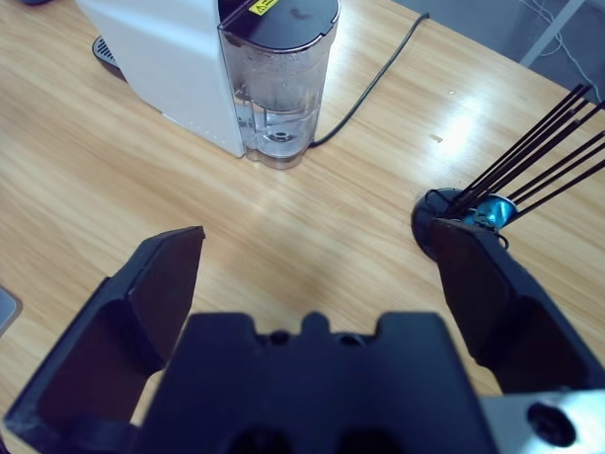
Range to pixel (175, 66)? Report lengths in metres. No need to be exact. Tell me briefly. From the lens, pixel (175, 66) is about 0.30 metres away.
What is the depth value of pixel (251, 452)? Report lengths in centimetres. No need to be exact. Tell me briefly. Pixel (251, 452) sits 5 centimetres from the camera.
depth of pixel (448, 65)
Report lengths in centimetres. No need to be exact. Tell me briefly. In camera coordinates, pixel (448, 65) has a depth of 48 centimetres.
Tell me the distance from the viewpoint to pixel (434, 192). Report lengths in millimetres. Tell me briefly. In camera coordinates, pixel (434, 192) has a depth of 367 millimetres.
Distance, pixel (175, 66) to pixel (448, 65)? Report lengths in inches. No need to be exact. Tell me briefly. As the crow flies, pixel (175, 66) to pixel (448, 65) is 16 inches.
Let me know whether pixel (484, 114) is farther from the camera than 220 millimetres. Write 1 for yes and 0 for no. 1
